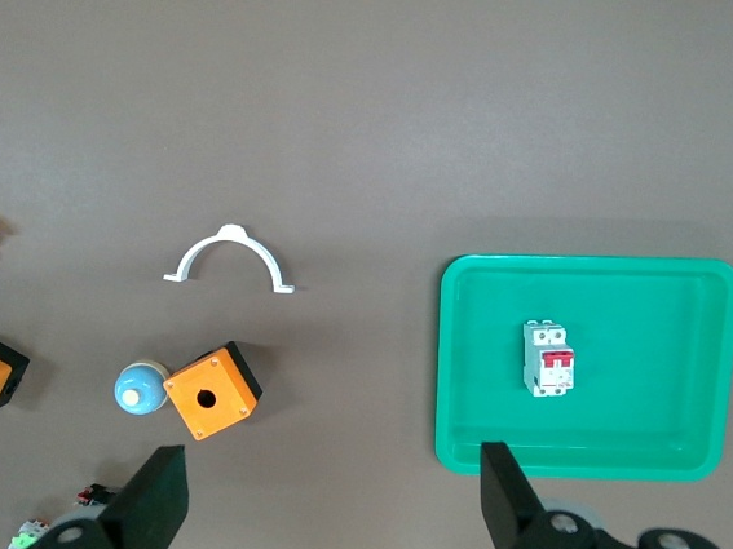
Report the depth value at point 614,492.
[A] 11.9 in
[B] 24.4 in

B

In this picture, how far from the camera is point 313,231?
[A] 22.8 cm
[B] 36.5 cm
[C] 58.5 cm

C

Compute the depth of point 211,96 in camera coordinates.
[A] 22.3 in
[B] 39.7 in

A

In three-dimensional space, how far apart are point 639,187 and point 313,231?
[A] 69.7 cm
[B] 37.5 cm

B

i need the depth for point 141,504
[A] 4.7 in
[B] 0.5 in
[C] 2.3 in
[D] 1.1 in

A

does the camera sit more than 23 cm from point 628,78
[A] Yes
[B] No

A

